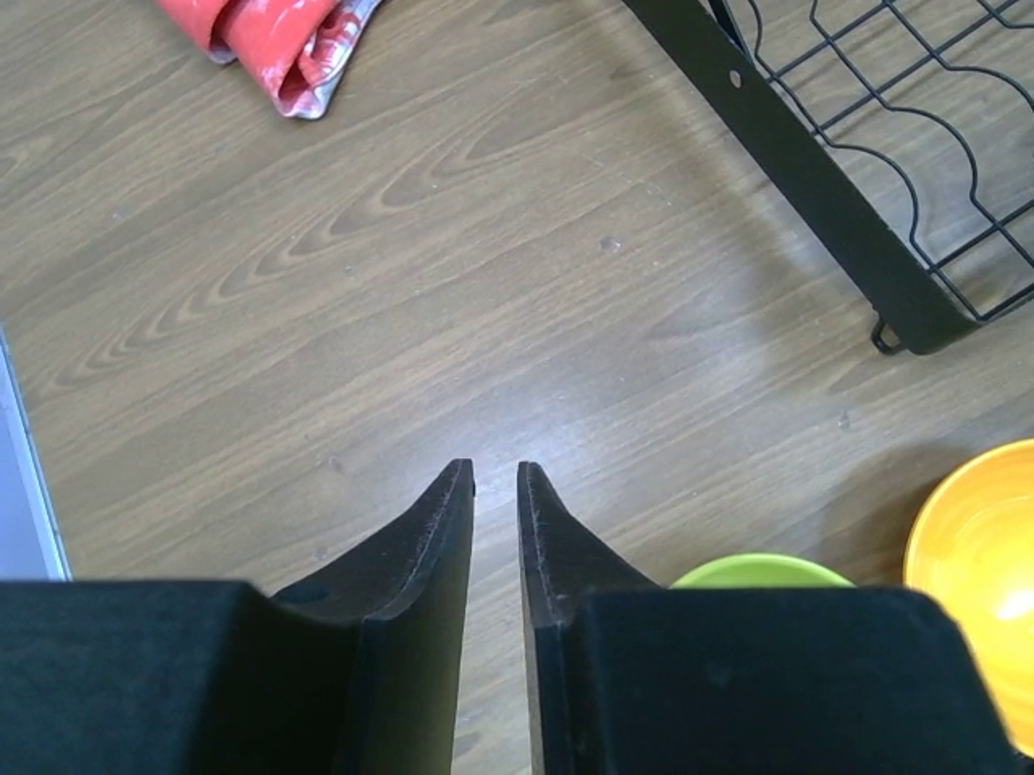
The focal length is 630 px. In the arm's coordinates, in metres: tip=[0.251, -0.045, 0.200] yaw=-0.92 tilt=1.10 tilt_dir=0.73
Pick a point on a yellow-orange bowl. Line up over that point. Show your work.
Yellow-orange bowl: pixel (971, 544)
Going straight down, the gripper lands at: (564, 507)
Offset right in the picture ~ 0.182 m
Offset up in the picture ~ -0.019 m
Picture right, in the arm's axes = (cos(yaw), sin(yaw)) = (cos(-0.92), sin(-0.92)) = (0.606, -0.796)
Picture up, in the arm's axes = (-sin(yaw), cos(yaw)) = (0.796, 0.606)
Move = offset right * picture right + offset up * picture up = 0.182 * (0.606, -0.796) + (-0.019) * (0.796, 0.606) = (0.095, -0.156) m
New position = tip + move = (0.251, -0.045) + (0.095, -0.156) = (0.346, -0.201) m
Distance to move = sqrt(0.095**2 + (-0.156)**2) = 0.183 m
Lined up before the move (within 0.02 m)? 0.183 >= 0.02, so no
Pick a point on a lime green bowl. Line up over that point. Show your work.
Lime green bowl: pixel (737, 569)
Going straight down, the gripper lands at: (564, 507)
Offset right in the picture ~ 0.075 m
Offset up in the picture ~ -0.028 m
Picture right, in the arm's axes = (cos(yaw), sin(yaw)) = (cos(-0.92), sin(-0.92)) = (0.606, -0.796)
Picture up, in the arm's axes = (-sin(yaw), cos(yaw)) = (0.796, 0.606)
Move = offset right * picture right + offset up * picture up = 0.075 * (0.606, -0.796) + (-0.028) * (0.796, 0.606) = (0.023, -0.077) m
New position = tip + move = (0.251, -0.045) + (0.023, -0.077) = (0.274, -0.122) m
Distance to move = sqrt(0.023**2 + (-0.077)**2) = 0.080 m
Lined up before the move (within 0.02 m)? 0.080 >= 0.02, so no
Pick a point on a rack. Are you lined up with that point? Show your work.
Rack: pixel (884, 112)
Going straight down, the gripper lands at: (564, 507)
Offset right in the picture ~ 0.177 m
Offset up in the picture ~ 0.208 m
Picture right, in the arm's axes = (cos(yaw), sin(yaw)) = (cos(-0.92), sin(-0.92)) = (0.606, -0.796)
Picture up, in the arm's axes = (-sin(yaw), cos(yaw)) = (0.796, 0.606)
Move = offset right * picture right + offset up * picture up = 0.177 * (0.606, -0.796) + 0.208 * (0.796, 0.606) = (0.273, -0.015) m
New position = tip + move = (0.251, -0.045) + (0.273, -0.015) = (0.524, -0.060) m
Distance to move = sqrt(0.273**2 + (-0.015)**2) = 0.273 m
Lined up (within 0.02 m)? 0.273 >= 0.02, so no
